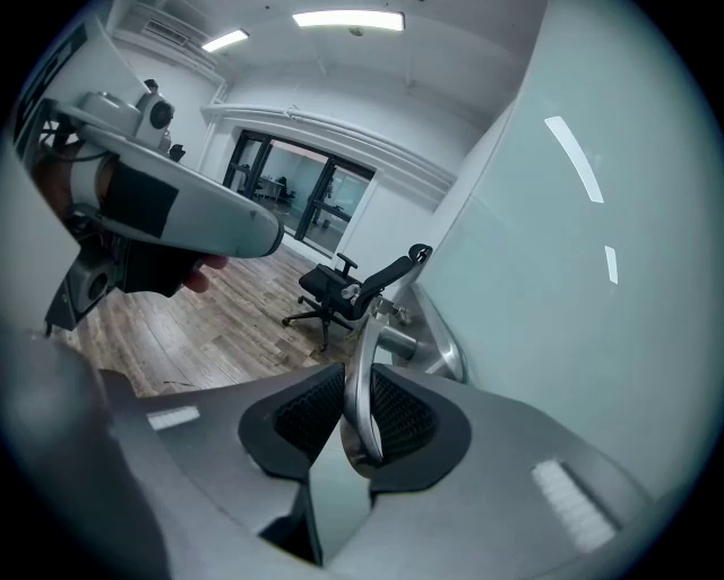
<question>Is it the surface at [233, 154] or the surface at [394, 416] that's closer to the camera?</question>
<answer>The surface at [394, 416].</answer>
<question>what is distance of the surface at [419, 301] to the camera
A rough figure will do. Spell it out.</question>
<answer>Seventeen centimetres.</answer>
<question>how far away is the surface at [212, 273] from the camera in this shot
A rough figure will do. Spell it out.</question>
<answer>One hundred twenty-nine centimetres.</answer>
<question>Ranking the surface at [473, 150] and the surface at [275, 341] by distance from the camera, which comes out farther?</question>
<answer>The surface at [473, 150].</answer>
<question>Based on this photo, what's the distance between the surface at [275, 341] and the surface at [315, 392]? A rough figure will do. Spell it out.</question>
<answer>One hundred twenty-eight centimetres.</answer>
